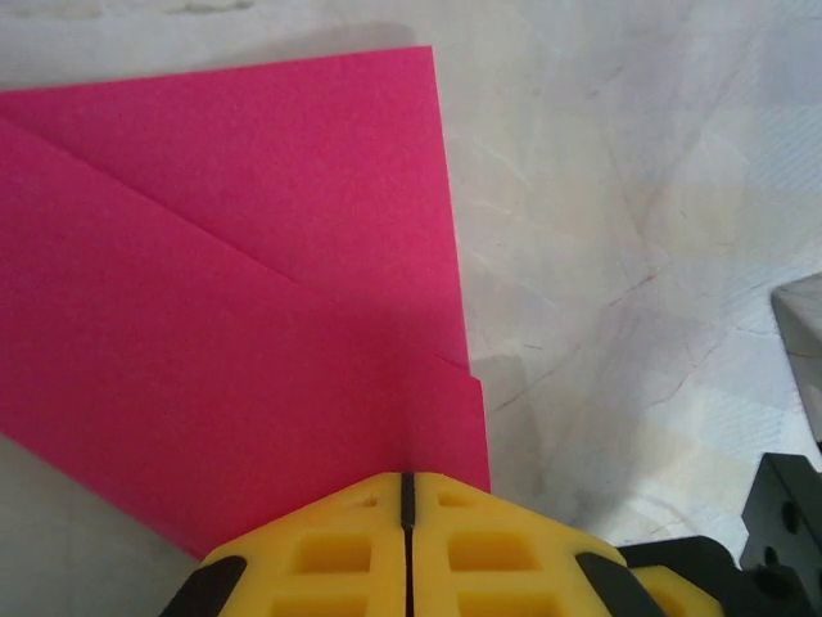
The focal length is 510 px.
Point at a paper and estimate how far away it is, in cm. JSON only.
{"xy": [193, 384], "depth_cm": 6.5}
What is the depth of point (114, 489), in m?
0.06
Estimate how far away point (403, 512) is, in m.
0.07
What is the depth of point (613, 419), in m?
0.15
